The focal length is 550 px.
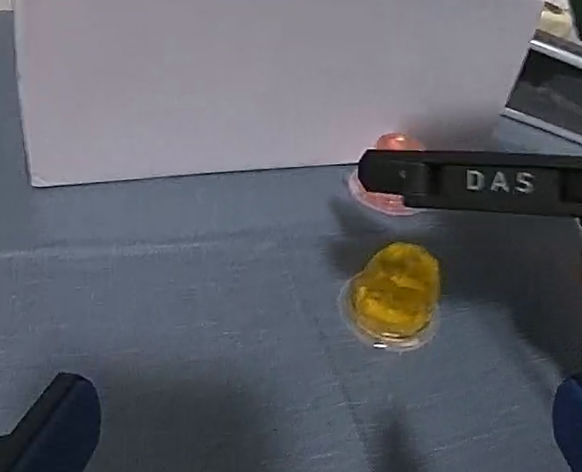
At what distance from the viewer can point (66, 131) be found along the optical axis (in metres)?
0.245

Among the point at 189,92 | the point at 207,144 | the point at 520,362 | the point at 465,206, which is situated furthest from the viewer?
the point at 207,144

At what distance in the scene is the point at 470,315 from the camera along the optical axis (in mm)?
249

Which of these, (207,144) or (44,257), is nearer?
(44,257)

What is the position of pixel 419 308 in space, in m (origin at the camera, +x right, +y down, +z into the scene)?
(0.054, 0.031, 0.227)

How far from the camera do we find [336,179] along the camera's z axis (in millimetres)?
309

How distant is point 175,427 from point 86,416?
3.43 inches

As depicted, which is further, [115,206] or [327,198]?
[327,198]

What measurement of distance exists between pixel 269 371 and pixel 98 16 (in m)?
0.162

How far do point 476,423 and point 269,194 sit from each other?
155 millimetres

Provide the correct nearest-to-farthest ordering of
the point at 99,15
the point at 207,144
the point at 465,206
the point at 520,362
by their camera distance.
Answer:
the point at 465,206
the point at 99,15
the point at 520,362
the point at 207,144

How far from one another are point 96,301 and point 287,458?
10.0 centimetres

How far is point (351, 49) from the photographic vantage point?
26.4 cm

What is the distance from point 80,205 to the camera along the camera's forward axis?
0.258 meters

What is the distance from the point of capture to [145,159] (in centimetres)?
27.1

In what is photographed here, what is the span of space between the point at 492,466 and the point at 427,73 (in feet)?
0.675

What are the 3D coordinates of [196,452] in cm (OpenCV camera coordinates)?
(-3.4, 7.5, 18.0)

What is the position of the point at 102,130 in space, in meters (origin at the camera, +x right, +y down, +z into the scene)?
(-0.091, -0.050, 0.252)

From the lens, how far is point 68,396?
9.9cm

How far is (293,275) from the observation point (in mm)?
249

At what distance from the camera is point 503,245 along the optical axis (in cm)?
29.1

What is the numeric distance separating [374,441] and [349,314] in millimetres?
61
